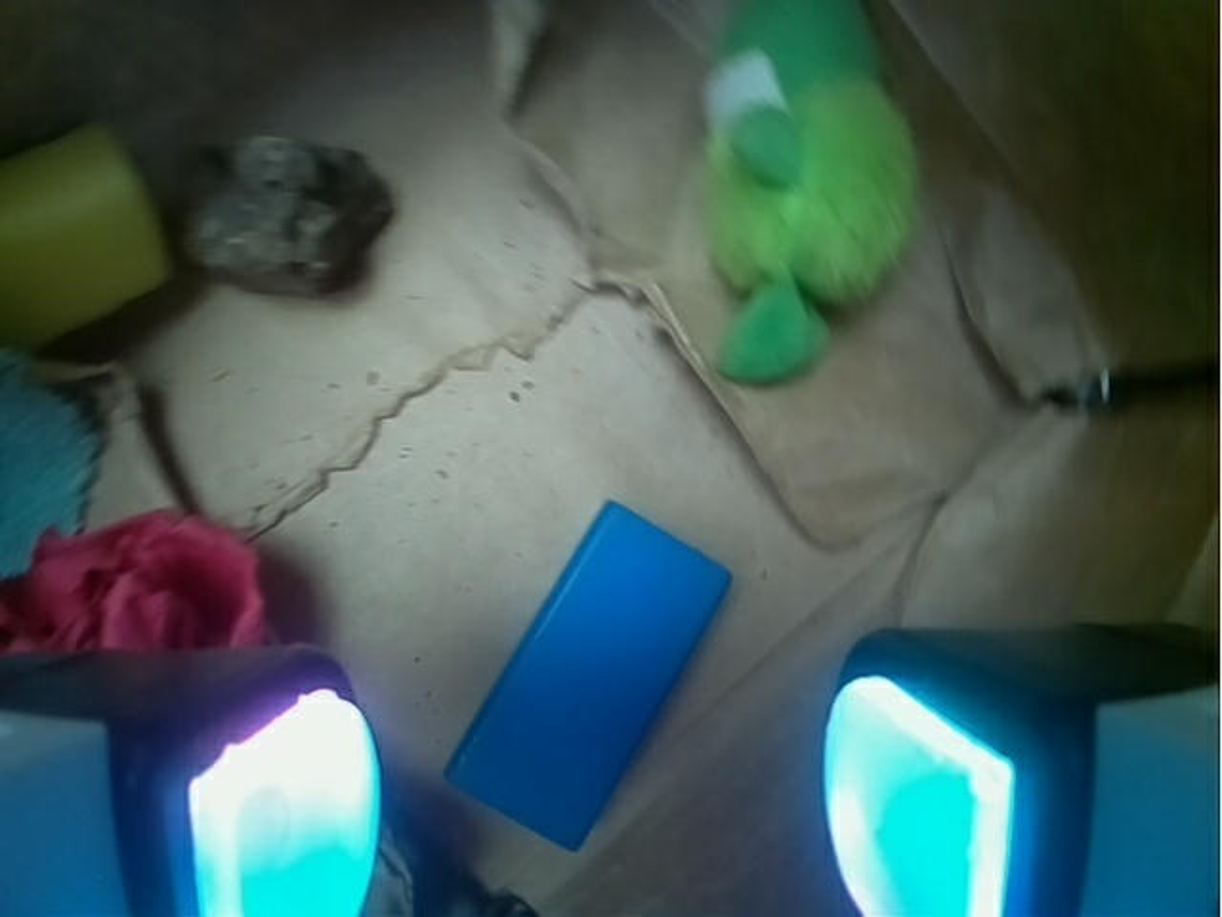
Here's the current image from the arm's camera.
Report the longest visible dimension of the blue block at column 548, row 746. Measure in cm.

About 6.5cm.

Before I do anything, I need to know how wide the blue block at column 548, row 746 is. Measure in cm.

About 3.0cm.

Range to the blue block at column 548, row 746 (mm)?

About 126mm.

